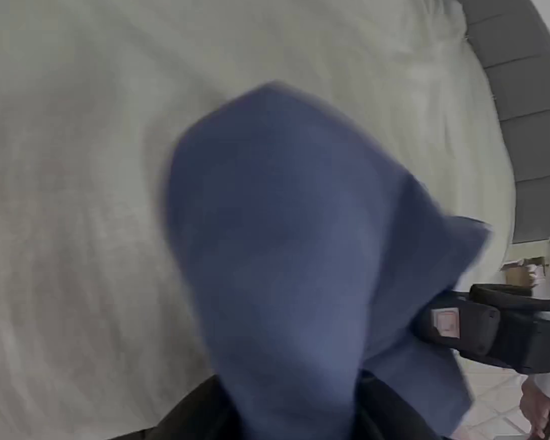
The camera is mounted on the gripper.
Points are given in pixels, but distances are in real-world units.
Straight-line distance, the point at (479, 341) to the point at (438, 146): 218mm.
Measured in 3D, the distance from the point at (418, 63) to the point at (497, 119) is 427mm.
The point at (545, 155) has a depth from the camera of 466mm.
distance from the point at (439, 54) to the point at (493, 312) is roughly 431mm
The distance from the camera to the point at (493, 312) is 126mm.
